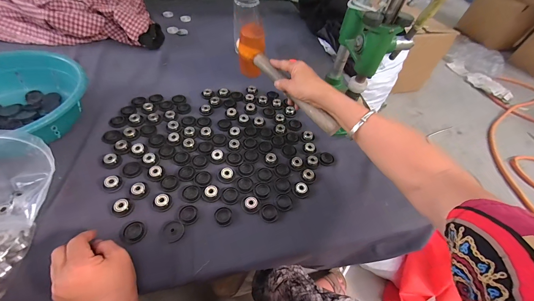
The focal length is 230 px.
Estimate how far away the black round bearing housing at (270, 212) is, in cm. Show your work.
Edges: (269, 204), (269, 222)
Physical size ~ 3.1 cm
Apparent size = 222 - 204 = 18 px
Distance = focal length * physical size / apparent size = 230 * 3.1 / 18 = 39.6 cm
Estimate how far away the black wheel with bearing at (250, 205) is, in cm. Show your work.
Edges: (241, 204), (259, 204)
Physical size ~ 3.2 cm
Apparent size = 259 - 241 = 18 px
Distance = focal length * physical size / apparent size = 230 * 3.2 / 18 = 40.9 cm
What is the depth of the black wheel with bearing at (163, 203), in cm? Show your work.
Edges: (152, 202), (171, 202)
Physical size ~ 3.1 cm
Apparent size = 171 - 152 = 19 px
Distance = focal length * physical size / apparent size = 230 * 3.1 / 19 = 37.5 cm
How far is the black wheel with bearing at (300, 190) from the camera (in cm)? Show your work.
Edges: (293, 189), (309, 189)
Physical size ~ 3.0 cm
Apparent size = 309 - 293 = 16 px
Distance = focal length * physical size / apparent size = 230 * 3.0 / 16 = 43.1 cm
